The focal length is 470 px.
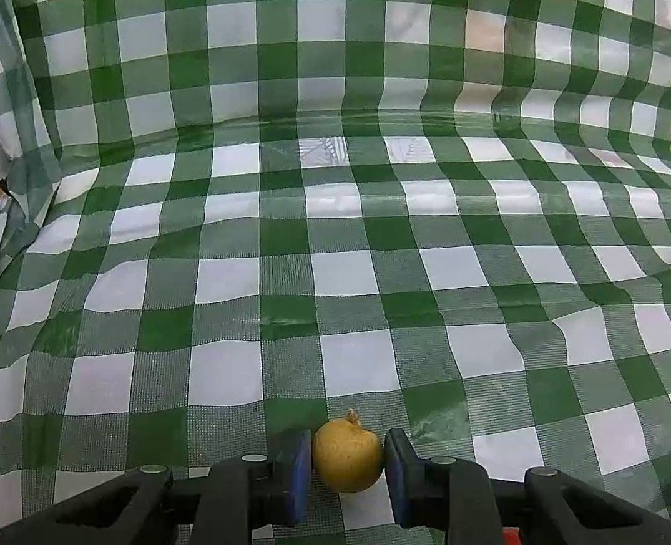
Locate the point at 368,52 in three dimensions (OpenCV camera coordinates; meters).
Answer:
(0.022, -0.160, 0.309)

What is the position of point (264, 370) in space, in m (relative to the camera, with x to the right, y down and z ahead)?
(-0.032, 0.043, 0.202)

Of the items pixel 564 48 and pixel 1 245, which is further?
pixel 564 48

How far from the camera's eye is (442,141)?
13.34 inches

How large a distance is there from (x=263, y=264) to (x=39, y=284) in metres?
0.137

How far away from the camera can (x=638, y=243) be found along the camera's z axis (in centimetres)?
28.3

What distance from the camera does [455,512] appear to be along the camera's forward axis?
74 millimetres

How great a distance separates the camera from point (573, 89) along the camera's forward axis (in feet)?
1.114

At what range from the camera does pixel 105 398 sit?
18.6 centimetres

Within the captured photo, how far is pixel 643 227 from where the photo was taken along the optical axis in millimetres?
294

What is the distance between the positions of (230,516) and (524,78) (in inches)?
14.58

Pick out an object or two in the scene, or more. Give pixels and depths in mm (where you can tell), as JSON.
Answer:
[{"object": "short stem", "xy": [353, 418]}, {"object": "green-and-white checked plastic tablecloth", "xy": [426, 260], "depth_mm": 256}]

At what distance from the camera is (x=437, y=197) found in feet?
0.958

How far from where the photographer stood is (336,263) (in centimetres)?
25.2

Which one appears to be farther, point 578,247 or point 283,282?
point 578,247

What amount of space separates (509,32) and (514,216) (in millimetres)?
154

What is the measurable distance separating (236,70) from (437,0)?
0.500 ft

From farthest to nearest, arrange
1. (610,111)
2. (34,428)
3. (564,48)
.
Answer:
(610,111) > (564,48) > (34,428)
